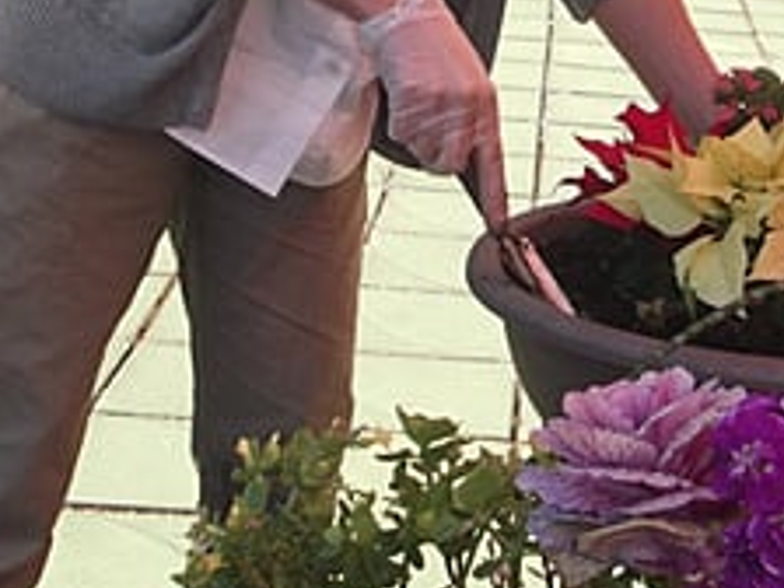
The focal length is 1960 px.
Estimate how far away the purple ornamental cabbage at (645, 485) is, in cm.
95.1
